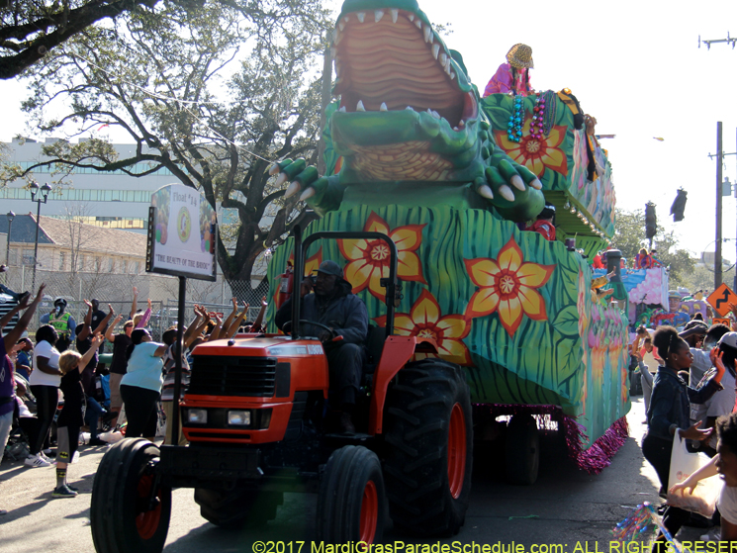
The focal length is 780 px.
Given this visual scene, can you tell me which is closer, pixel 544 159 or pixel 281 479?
pixel 281 479

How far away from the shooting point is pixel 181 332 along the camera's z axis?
5063 mm

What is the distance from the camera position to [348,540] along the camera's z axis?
430 centimetres

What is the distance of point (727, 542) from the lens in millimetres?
3615

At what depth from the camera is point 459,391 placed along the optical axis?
6.01m

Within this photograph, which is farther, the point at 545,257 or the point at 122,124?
the point at 122,124

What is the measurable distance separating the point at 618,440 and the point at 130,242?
4712 centimetres

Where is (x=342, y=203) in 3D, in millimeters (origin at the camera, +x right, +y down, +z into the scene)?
(-265, -751, 8012)

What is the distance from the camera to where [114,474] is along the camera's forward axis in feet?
15.0

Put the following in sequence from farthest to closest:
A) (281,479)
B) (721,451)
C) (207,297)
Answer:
(207,297) > (281,479) > (721,451)

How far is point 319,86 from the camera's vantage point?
2543cm

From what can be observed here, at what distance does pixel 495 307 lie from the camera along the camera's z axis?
6919 mm

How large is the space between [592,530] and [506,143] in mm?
4659

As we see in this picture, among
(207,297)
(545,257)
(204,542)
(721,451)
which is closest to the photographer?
(721,451)

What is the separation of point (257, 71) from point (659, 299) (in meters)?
14.0

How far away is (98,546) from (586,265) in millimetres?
5320

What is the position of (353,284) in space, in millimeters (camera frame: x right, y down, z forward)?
(-139, 73, 7262)

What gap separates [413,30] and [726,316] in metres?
10.7

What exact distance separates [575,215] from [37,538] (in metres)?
7.29

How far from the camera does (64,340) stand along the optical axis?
12.0m

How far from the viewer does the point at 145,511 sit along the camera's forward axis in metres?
4.89

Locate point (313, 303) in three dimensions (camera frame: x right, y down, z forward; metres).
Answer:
(-0.43, 0.21, 6.11)
